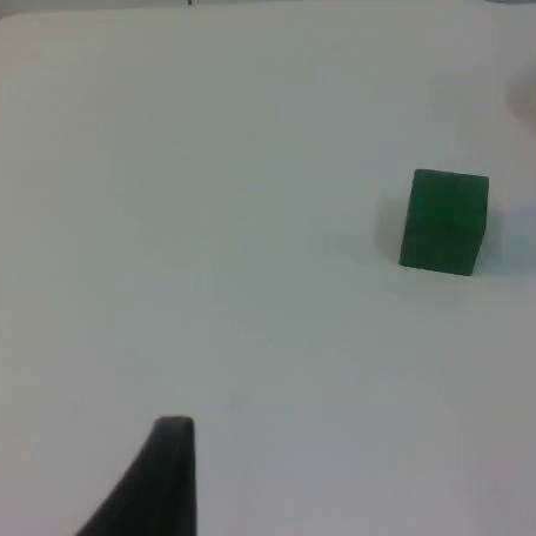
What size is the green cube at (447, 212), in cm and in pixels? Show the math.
True size ≈ 6.7 cm
Endpoints: (438, 270), (454, 173)
Apparent size = √((454 - 438)² + (270 - 173)²) = 98 px
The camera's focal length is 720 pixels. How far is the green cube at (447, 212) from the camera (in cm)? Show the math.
Distance = focal length · true size / apparent size = 720 · 6.7 / 98 = 49.2 cm
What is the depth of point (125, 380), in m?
0.47
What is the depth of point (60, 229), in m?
0.56
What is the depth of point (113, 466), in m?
0.43
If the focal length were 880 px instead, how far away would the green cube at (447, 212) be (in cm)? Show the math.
Distance = focal length · true size / apparent size = 880 · 6.7 / 98 = 60.2 cm
